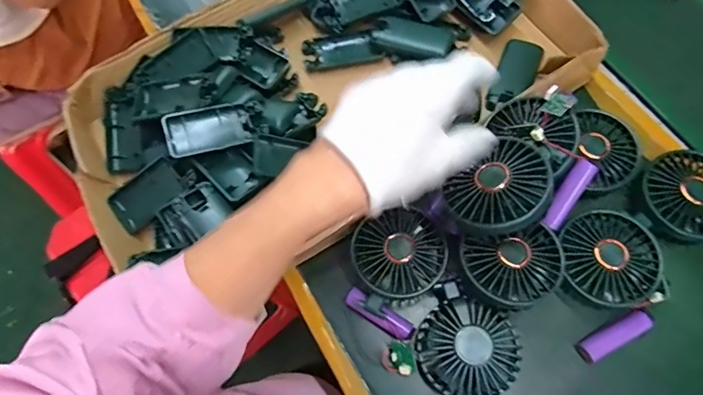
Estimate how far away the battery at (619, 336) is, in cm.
41.1
